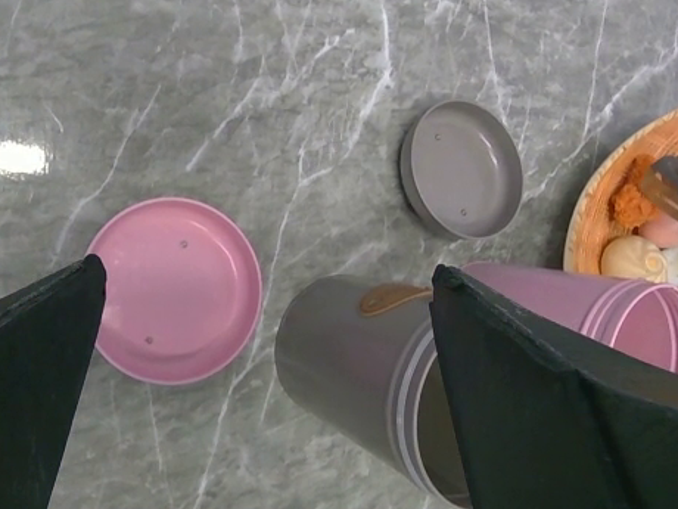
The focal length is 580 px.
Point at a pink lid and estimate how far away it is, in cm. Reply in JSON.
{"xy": [176, 286], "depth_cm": 36.9}
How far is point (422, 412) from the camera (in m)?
0.28
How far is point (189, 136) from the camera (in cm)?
38.2
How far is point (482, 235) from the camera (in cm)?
46.0
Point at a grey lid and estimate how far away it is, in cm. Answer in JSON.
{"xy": [462, 165], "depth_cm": 47.2}
